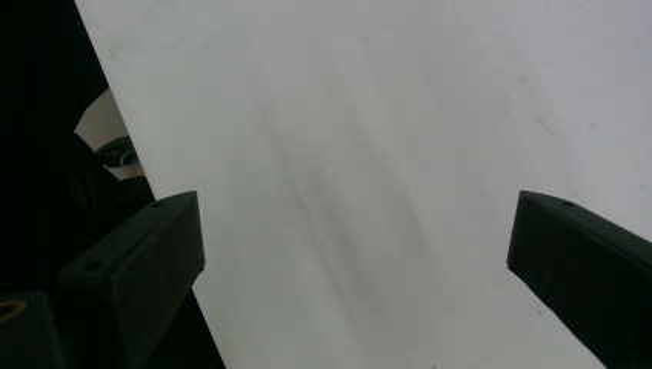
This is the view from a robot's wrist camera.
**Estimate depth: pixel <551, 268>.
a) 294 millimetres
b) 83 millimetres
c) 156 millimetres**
b

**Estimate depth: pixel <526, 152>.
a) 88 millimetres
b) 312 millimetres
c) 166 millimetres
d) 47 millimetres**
c

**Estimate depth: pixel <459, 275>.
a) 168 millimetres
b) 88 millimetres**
a

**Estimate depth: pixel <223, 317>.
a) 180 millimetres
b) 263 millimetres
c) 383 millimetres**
a

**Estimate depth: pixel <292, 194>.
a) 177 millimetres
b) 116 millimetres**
a

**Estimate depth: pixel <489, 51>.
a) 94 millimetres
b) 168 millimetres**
b

